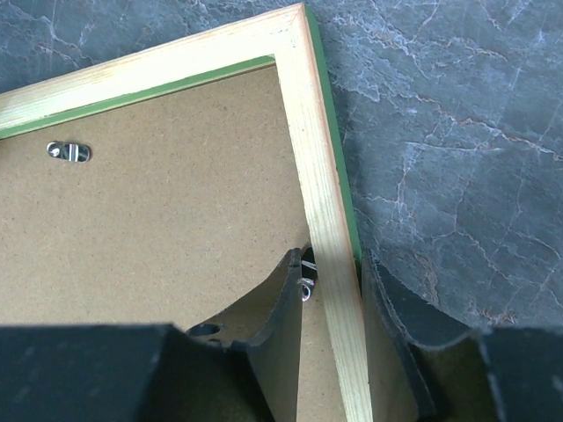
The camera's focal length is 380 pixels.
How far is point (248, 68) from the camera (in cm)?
14.8
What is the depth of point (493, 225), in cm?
14.9
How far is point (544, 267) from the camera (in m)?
0.15
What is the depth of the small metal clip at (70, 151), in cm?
17.3
